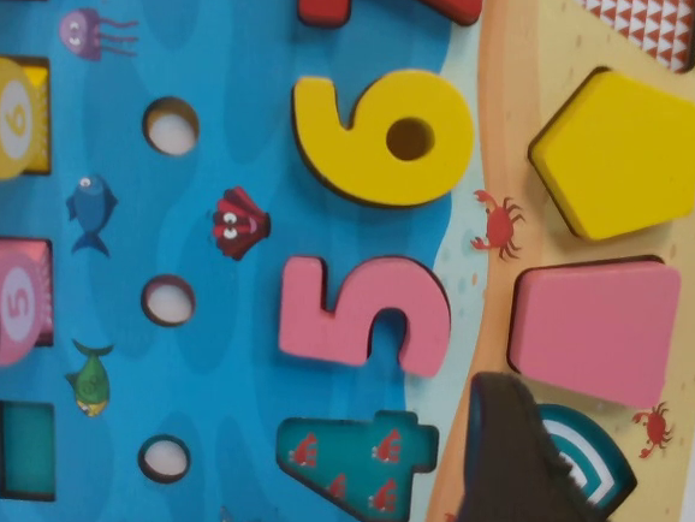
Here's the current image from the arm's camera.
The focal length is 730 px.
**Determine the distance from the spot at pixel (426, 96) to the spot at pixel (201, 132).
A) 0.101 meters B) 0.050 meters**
B

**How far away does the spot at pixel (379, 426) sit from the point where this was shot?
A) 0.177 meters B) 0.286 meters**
A

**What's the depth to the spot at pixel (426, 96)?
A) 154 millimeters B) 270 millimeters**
A

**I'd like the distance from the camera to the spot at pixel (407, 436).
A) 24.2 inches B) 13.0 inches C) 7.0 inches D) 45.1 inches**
C

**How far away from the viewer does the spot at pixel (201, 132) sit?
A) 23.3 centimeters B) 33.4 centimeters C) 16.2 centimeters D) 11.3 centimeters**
C

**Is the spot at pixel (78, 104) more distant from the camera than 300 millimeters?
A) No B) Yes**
A

